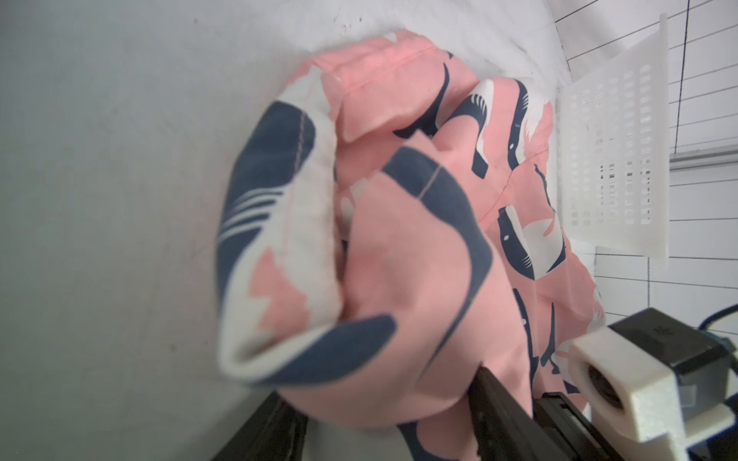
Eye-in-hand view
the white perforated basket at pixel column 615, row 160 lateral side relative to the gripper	Right.
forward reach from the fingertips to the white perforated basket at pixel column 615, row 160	0.258 meters.
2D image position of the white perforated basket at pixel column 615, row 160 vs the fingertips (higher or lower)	Higher.
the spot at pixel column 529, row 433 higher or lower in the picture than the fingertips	Lower.
